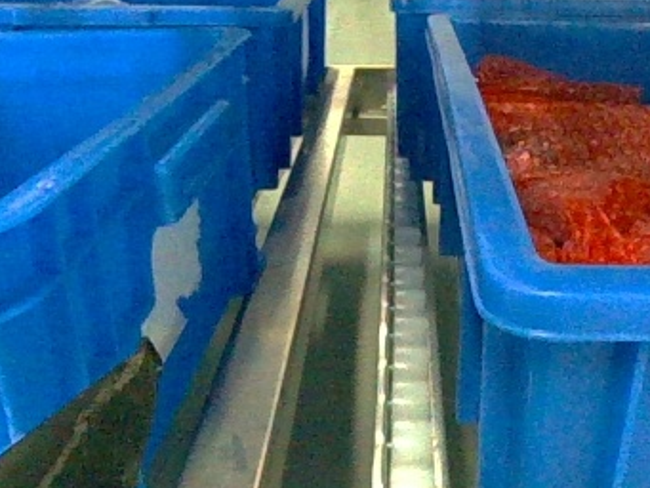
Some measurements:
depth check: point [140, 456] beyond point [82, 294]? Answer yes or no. No
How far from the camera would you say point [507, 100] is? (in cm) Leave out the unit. 58.8
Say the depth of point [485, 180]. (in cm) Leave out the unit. 26.9
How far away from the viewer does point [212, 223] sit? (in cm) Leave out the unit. 42.6
